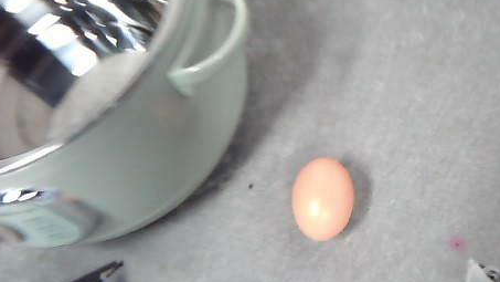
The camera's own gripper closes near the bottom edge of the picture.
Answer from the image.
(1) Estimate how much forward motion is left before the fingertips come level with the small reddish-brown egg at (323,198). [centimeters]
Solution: 18.7
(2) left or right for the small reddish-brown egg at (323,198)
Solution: right
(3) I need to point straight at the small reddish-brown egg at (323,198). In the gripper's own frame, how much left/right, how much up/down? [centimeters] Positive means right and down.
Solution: (1.0, 5.9)
